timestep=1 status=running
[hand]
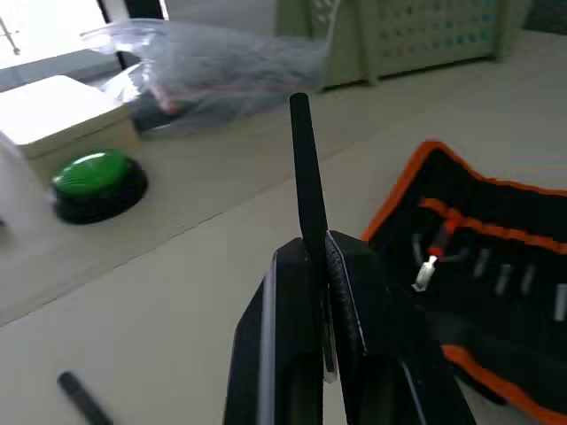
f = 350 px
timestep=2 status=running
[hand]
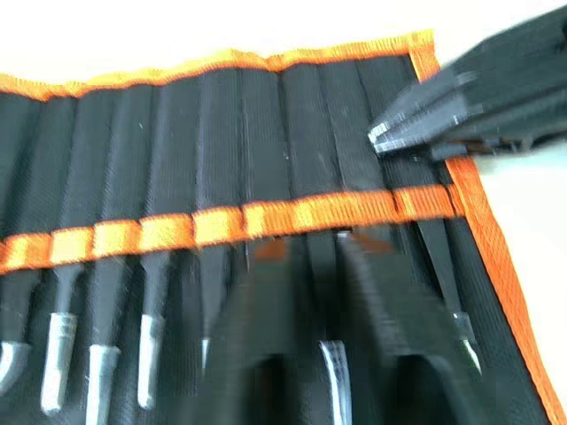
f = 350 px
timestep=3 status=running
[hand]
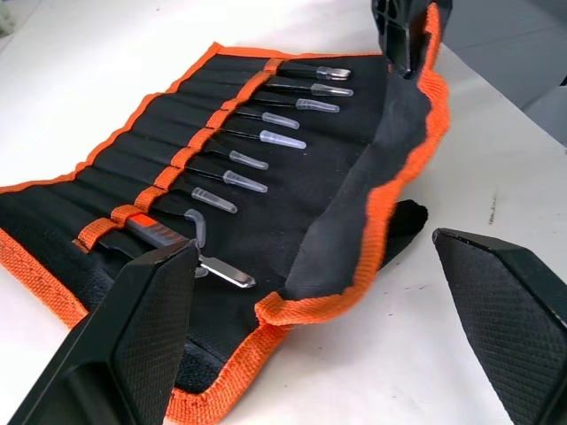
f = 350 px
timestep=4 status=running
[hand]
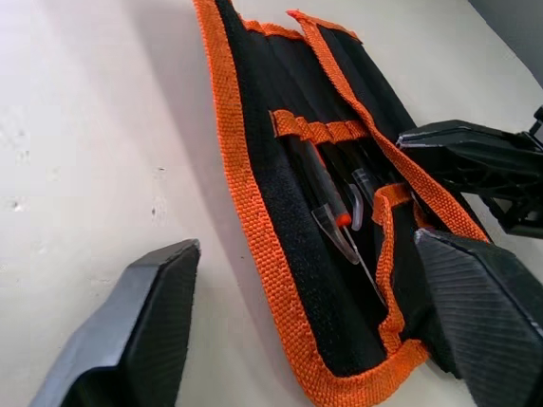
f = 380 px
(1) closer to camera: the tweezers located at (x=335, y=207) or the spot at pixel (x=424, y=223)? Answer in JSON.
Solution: {"result": "tweezers located at (x=335, y=207)"}
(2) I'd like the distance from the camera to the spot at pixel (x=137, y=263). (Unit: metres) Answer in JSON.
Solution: {"result_m": 0.083}
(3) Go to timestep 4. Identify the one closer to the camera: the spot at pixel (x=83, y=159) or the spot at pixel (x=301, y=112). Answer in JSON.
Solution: {"result": "spot at pixel (x=83, y=159)"}
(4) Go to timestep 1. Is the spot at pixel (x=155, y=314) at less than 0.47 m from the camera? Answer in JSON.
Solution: {"result": true}
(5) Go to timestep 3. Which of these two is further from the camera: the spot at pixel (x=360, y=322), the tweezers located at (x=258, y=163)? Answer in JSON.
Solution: {"result": "tweezers located at (x=258, y=163)"}
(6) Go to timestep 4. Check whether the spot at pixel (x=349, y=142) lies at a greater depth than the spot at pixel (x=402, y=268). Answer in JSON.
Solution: {"result": true}
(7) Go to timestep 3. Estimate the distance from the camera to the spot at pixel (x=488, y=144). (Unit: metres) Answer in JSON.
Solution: {"result_m": 0.154}
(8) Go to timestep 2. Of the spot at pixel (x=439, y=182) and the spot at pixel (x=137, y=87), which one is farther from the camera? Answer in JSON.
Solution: {"result": "spot at pixel (x=137, y=87)"}
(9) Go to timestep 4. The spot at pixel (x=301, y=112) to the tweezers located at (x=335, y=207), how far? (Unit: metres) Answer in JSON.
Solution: {"result_m": 0.046}
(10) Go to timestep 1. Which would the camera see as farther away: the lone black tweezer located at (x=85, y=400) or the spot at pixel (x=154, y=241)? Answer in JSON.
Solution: {"result": "spot at pixel (x=154, y=241)"}
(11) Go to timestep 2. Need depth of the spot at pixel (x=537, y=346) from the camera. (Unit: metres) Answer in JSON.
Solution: {"result_m": 0.094}
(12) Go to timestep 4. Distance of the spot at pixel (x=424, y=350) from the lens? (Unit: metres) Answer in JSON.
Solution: {"result_m": 0.130}
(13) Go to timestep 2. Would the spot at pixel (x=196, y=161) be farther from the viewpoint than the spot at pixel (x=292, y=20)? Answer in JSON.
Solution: {"result": false}
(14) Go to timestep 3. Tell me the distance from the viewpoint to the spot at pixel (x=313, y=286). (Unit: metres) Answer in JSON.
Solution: {"result_m": 0.118}
